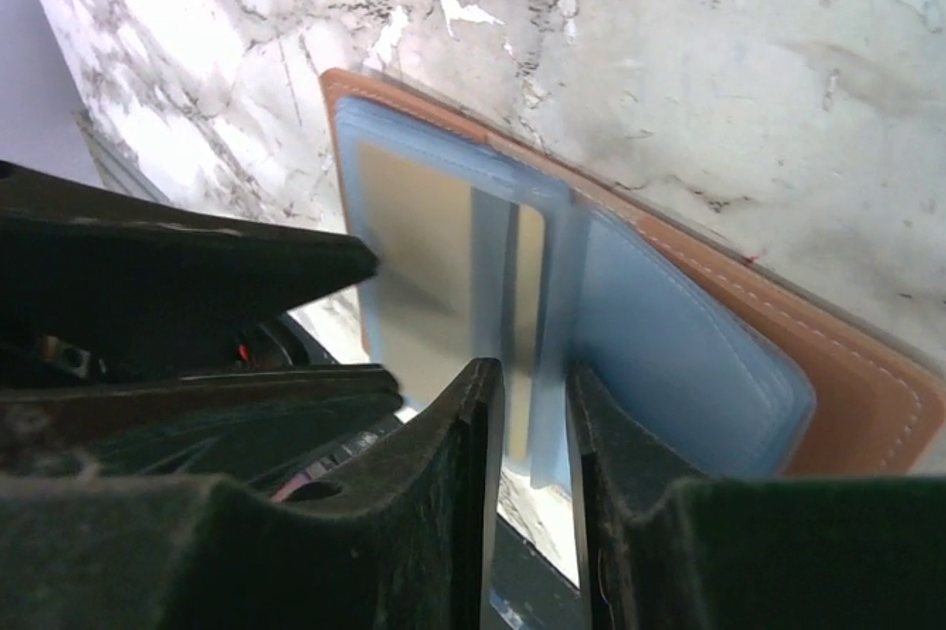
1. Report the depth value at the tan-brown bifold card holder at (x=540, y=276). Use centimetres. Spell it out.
fourteen centimetres
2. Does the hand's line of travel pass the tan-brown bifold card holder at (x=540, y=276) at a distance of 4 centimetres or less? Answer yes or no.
yes
